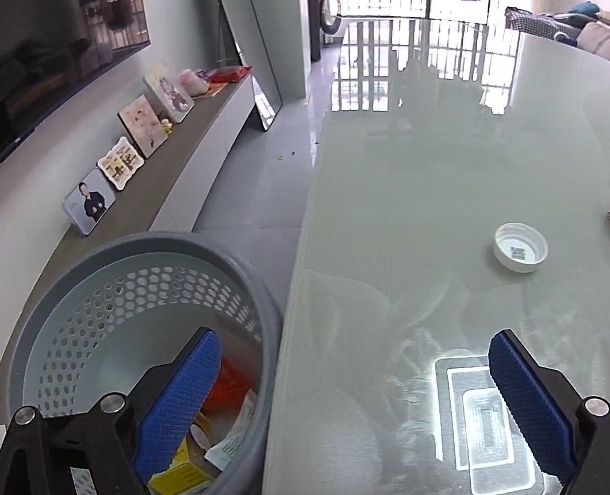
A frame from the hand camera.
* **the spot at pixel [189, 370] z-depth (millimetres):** 94
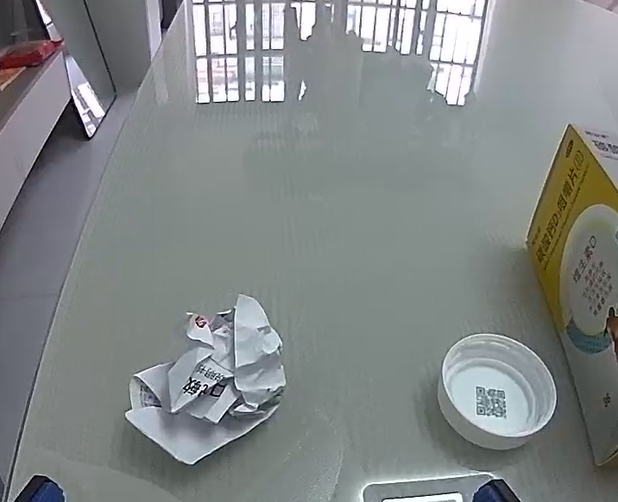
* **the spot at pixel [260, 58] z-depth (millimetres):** 403
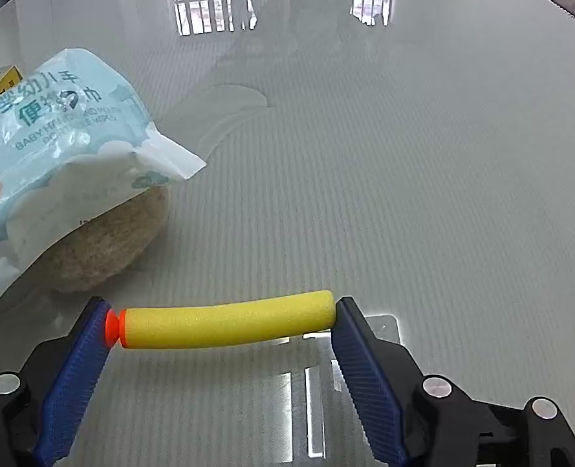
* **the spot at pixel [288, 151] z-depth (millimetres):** 202
